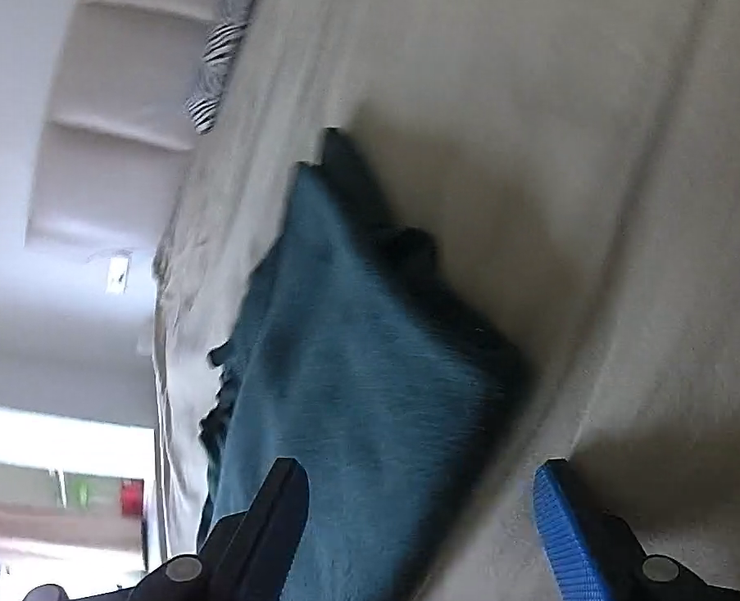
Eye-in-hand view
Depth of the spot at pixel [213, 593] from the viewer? about 6.9 cm
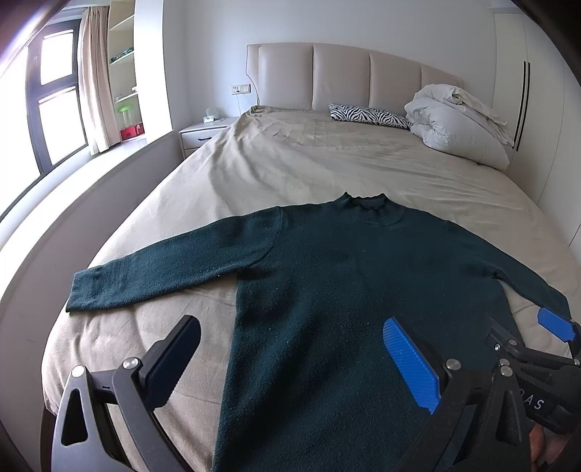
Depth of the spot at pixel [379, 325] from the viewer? about 26.4 cm
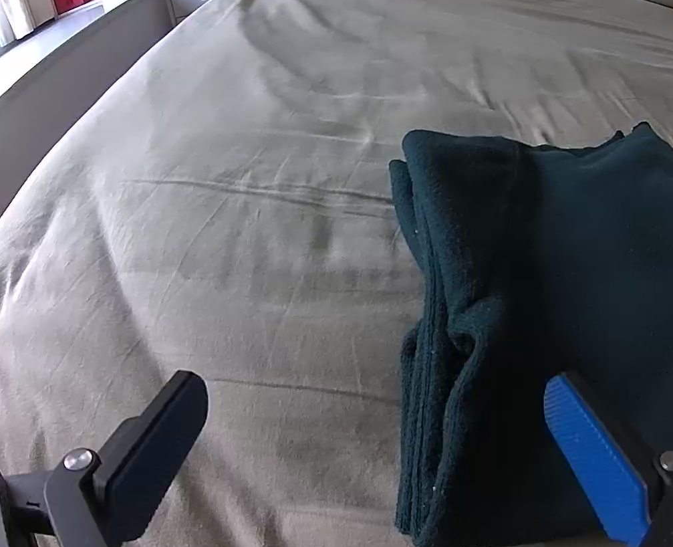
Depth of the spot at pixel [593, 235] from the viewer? about 21.5 cm
